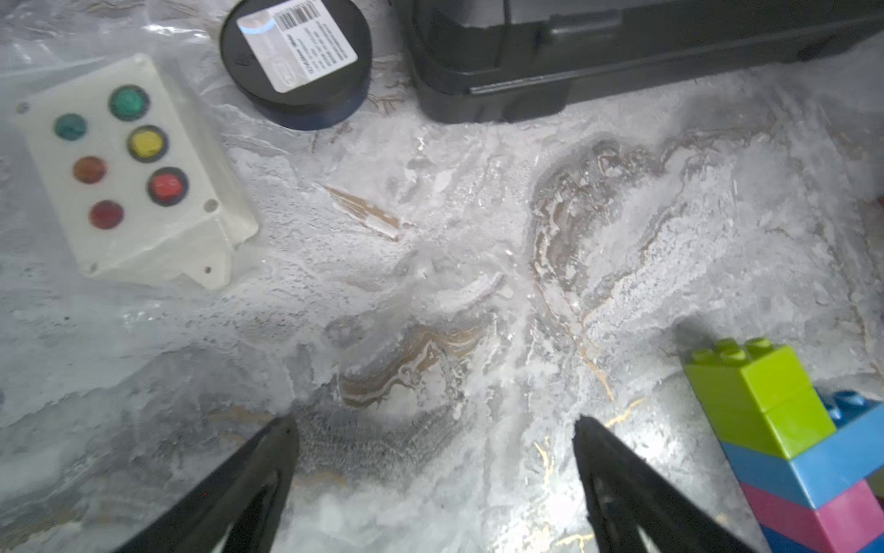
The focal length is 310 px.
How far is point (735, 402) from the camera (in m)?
0.149
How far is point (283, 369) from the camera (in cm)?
15.4
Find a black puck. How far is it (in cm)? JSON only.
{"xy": [296, 47], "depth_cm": 17.4}
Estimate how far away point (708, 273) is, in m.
0.188
